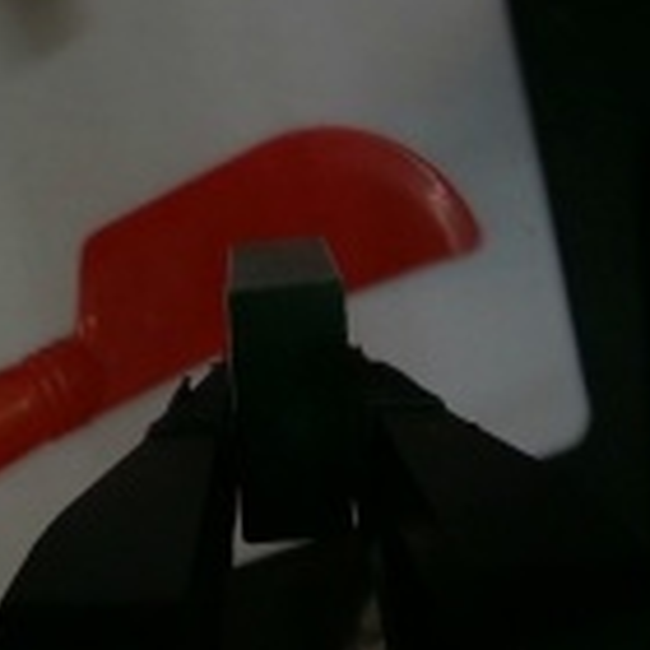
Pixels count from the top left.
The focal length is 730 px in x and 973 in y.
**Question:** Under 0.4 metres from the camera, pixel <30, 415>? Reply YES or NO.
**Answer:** YES

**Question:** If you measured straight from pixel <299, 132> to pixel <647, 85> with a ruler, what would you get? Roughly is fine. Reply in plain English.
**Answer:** The real-world distance between pixel <299, 132> and pixel <647, 85> is approximately 0.10 metres.

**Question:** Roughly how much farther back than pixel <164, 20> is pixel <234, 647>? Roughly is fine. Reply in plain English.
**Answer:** Behind pixel <164, 20>, at a greater camera distance, sits pixel <234, 647>, by 0.04 metres.

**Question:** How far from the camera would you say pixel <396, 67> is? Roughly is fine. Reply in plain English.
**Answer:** The z-distance from the camera to pixel <396, 67> is 0.21 metres.

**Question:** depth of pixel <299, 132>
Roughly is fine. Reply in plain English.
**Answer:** Pixel <299, 132> has a depth from the camera of 0.22 metres.

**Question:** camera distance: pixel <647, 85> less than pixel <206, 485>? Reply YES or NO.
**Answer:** NO

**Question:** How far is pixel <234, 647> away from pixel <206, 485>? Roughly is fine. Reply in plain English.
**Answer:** The Euclidean distance from pixel <234, 647> to pixel <206, 485> measures 0.17 metres.

